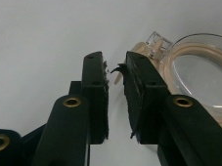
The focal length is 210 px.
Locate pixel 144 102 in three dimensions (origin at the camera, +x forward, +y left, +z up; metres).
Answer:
(0.082, -0.012, -0.007)

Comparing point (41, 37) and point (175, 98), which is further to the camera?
point (41, 37)

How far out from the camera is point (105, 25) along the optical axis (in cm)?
32.2

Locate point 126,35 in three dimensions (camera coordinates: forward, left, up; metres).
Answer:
(0.319, -0.023, 0.072)

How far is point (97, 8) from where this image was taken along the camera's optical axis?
13.42 inches

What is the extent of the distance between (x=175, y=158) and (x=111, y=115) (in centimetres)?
17.7

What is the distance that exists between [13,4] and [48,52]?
0.113 m

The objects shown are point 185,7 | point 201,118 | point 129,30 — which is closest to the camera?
point 201,118

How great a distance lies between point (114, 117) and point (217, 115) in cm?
11.6

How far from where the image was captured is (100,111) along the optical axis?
83 millimetres

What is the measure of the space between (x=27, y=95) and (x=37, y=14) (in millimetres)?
140

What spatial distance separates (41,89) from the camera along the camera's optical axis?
25.0 cm

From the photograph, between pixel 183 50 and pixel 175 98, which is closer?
pixel 175 98

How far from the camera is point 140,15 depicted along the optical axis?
34.9 cm

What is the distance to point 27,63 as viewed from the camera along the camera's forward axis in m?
0.265

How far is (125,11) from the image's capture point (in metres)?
0.348

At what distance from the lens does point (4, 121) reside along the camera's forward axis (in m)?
0.223

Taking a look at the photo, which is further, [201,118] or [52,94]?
[52,94]

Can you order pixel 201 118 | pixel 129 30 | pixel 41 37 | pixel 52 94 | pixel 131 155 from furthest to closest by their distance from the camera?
pixel 129 30 > pixel 41 37 > pixel 52 94 > pixel 131 155 > pixel 201 118

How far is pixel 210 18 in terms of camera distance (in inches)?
14.75

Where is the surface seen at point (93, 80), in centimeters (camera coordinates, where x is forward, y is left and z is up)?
(8.5, 0.7, 0.1)

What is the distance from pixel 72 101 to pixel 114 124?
17.3 centimetres

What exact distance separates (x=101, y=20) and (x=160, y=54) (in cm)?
17.4
